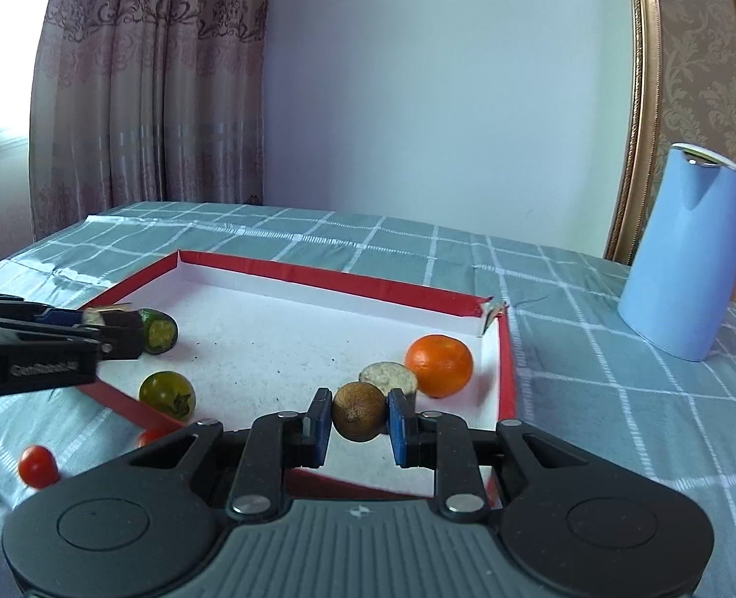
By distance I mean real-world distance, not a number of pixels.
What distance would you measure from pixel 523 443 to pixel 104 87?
111.6 cm

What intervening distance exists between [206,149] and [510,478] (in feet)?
4.357

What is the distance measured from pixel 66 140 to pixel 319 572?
1.118 meters

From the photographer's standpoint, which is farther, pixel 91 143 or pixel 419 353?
pixel 91 143

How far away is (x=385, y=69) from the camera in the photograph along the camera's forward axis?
38.08 inches

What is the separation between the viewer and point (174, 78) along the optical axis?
823 millimetres

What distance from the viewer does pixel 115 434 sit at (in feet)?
0.564

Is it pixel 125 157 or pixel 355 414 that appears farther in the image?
pixel 125 157

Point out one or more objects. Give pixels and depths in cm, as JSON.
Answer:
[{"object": "teal checked cloth", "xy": [582, 376], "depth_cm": 26.2}, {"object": "table", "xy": [606, 376], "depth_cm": 26.3}, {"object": "brown fruit", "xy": [360, 412], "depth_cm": 12.4}]

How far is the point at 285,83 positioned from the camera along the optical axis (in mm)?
1128

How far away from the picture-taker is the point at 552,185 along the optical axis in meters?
0.886

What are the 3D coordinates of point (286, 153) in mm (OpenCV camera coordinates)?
(-298, -538, 1244)

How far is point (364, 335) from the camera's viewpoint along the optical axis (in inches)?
11.37

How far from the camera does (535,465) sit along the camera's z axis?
6.5cm

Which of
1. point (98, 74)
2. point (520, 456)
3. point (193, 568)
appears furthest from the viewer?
point (98, 74)

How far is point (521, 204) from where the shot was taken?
0.952 meters

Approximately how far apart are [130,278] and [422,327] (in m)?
0.269

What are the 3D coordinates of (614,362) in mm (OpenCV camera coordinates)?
(232, 57, 281)
